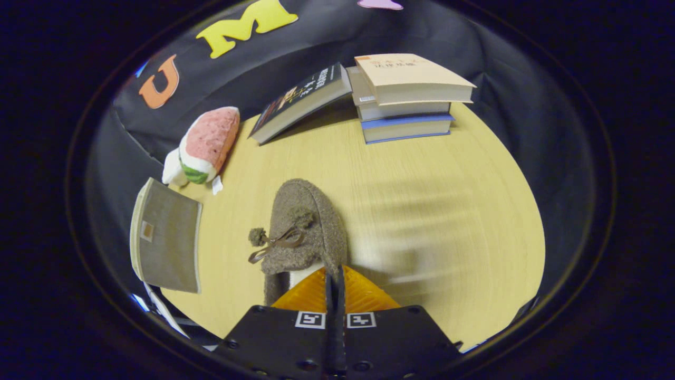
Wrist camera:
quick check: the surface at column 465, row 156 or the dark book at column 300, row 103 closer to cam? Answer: The surface at column 465, row 156.
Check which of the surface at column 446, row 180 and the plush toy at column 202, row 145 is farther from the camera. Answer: The plush toy at column 202, row 145.
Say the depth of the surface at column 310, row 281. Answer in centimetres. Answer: 11.0 cm.
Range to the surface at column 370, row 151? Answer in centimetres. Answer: 27.9 cm.
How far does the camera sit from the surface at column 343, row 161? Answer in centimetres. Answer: 28.2 cm.
